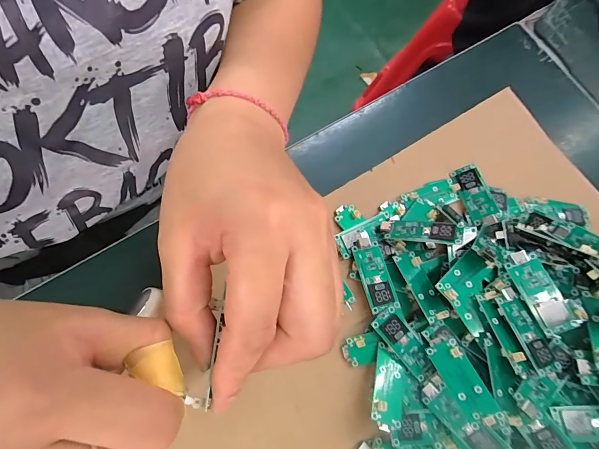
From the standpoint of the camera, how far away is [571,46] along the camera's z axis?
37.9 cm

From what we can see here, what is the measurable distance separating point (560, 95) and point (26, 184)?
0.443 meters

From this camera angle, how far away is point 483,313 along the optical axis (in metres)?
0.237

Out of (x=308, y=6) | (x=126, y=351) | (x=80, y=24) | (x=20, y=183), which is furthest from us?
(x=308, y=6)

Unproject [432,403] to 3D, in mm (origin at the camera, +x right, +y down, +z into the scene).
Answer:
(80, 111, 232)

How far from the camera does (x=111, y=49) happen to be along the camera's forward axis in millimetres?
165

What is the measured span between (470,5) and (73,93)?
32.45 inches

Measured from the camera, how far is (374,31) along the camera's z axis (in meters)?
1.261

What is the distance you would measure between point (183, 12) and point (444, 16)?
86.4cm

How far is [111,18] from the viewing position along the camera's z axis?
0.158 m

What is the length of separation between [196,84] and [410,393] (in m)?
0.231

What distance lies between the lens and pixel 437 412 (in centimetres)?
23.0

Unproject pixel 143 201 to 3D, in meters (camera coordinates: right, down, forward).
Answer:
(-0.118, -0.017, 0.262)

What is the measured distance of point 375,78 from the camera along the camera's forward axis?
3.839 feet

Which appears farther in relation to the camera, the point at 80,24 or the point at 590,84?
the point at 590,84

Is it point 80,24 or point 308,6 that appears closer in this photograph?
point 80,24

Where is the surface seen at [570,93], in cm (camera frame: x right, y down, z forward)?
(24.5, -11.9, 37.1)

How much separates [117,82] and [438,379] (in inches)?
9.79

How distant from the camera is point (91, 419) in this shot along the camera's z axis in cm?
9.5

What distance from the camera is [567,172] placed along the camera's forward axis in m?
0.332

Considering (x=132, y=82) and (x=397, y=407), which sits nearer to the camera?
(x=132, y=82)

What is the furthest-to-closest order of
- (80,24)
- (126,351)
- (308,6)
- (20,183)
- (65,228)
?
1. (308,6)
2. (65,228)
3. (20,183)
4. (80,24)
5. (126,351)

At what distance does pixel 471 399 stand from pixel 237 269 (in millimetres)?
175
